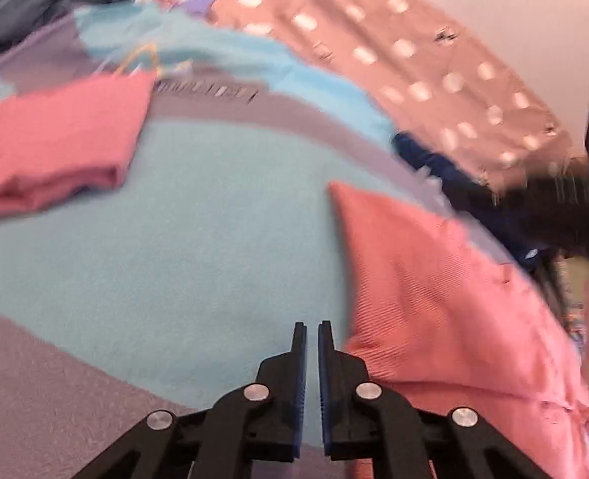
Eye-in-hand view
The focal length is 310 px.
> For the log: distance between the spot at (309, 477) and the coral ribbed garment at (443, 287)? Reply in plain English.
A string stretched from the spot at (309, 477) to the coral ribbed garment at (443, 287) would measure 15.4 cm.
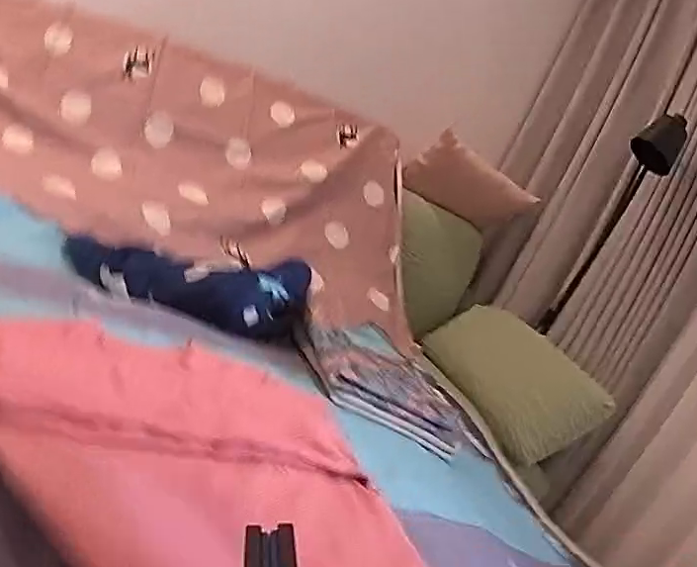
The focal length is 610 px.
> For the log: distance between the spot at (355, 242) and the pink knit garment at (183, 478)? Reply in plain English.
A string stretched from the spot at (355, 242) to the pink knit garment at (183, 478) would measure 117.3 cm.
